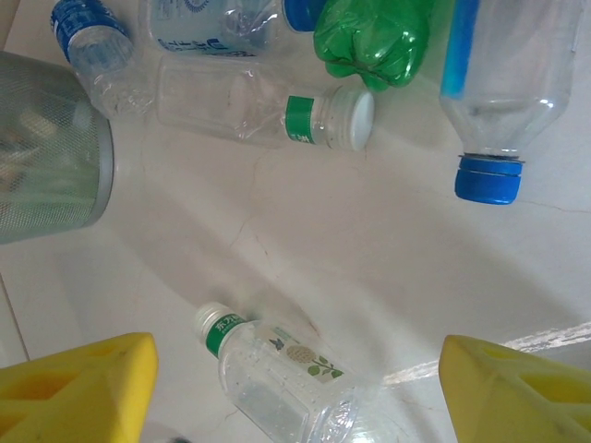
- alignment offset from the gripper's centerline to the blue cap at (489, 180): Right: 0.09m; up: 0.01m
- hand-cam up/down offset from the gripper's centerline to the leaf-print label at (317, 365): Down: 0.13m
- sideways and up-down fingertip shift to the white-capped bottle at (290, 388): Left: 0.00m; down: 0.13m
- the blue-capped bottle at (508, 76) vert. offset from the gripper's centerline, wrist cam: Up: 0.06m
